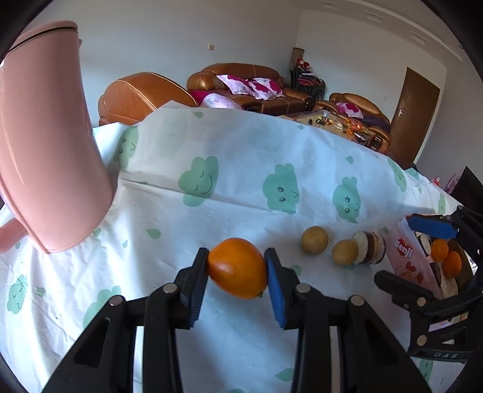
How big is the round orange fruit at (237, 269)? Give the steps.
Physical span ≈ 3.1 cm
Endpoints: (218, 286), (259, 251)
Span in pixels = √((259 - 218)² + (286 - 251)²) = 54 px
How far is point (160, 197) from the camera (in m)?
0.186
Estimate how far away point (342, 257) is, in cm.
14.6
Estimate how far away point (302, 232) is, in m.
0.180
